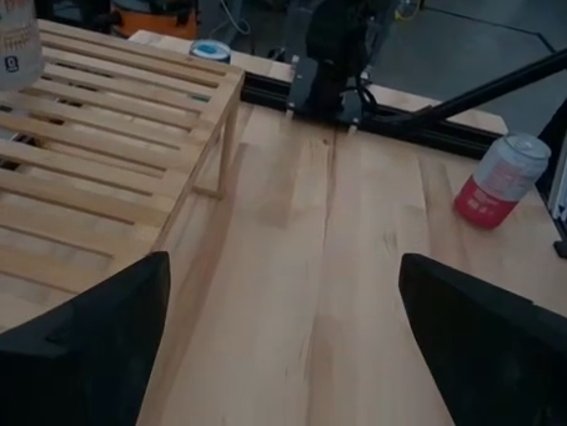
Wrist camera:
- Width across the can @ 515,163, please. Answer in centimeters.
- roughly 6.3 cm
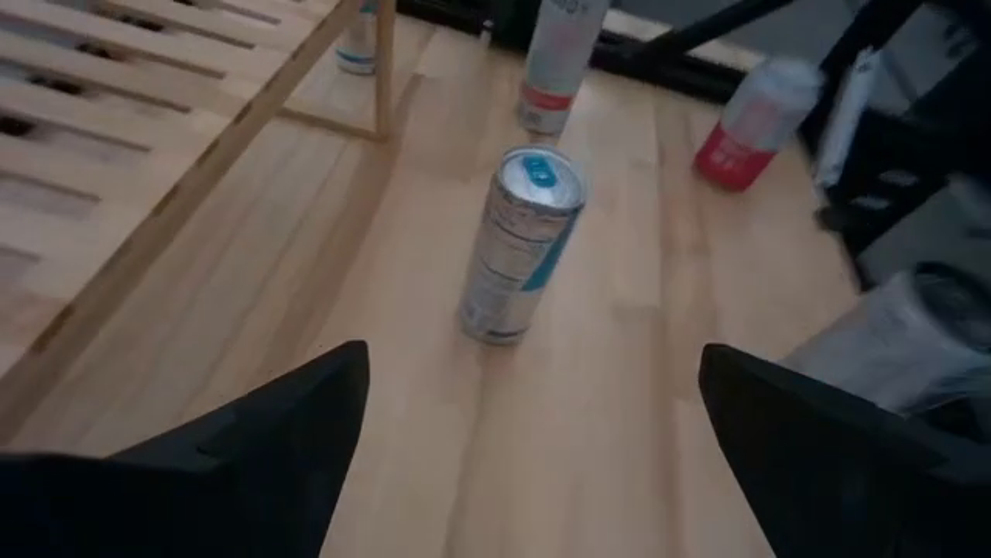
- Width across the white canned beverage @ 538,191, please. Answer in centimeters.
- roughly 4.8 cm
